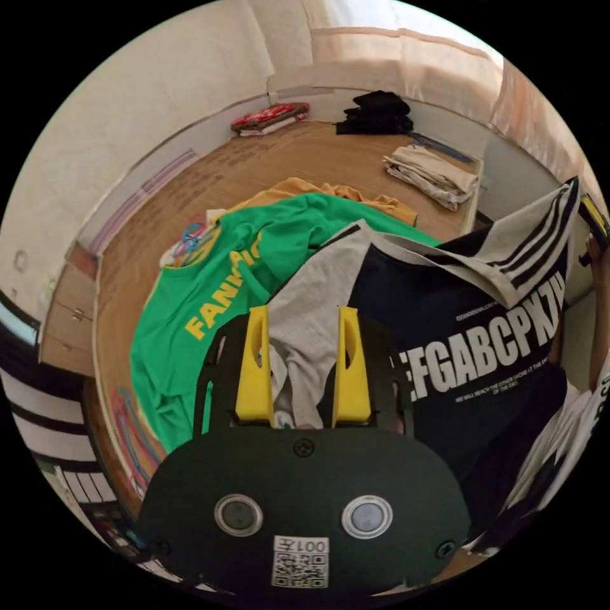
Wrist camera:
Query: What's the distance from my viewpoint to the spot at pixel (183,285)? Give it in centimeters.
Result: Around 36.4 cm.
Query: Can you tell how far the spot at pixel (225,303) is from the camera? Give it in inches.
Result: Around 14.3 in.
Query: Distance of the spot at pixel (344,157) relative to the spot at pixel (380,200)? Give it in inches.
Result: Around 17.6 in.
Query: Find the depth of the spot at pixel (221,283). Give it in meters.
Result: Around 0.381 m.
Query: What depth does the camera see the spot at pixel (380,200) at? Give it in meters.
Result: Around 0.433 m.
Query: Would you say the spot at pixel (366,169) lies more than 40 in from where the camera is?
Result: Nope.
